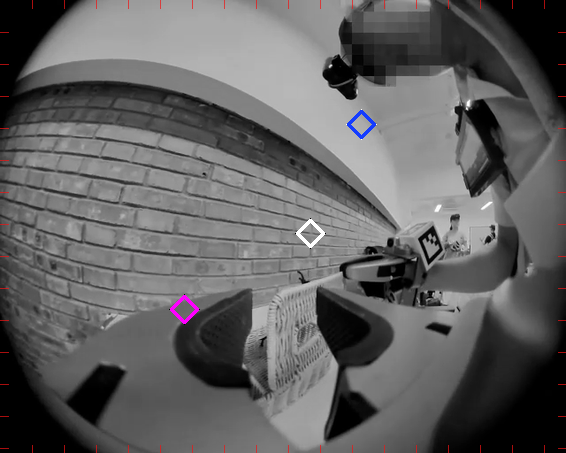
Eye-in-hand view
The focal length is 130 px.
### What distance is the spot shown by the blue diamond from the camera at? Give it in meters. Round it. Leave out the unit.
0.94

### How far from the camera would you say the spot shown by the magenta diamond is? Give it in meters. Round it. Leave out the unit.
0.04

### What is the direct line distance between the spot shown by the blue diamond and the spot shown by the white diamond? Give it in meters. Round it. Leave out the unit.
1.15

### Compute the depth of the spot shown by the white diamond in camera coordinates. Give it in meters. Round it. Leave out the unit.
0.64

